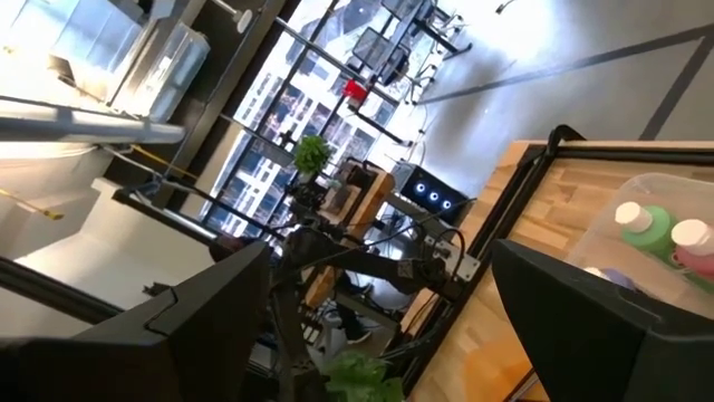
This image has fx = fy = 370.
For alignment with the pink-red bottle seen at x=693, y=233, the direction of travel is right.
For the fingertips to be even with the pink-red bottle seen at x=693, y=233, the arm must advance 19.9 cm.
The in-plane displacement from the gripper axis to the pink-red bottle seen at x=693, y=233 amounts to 29.6 cm right and 8.9 cm down.
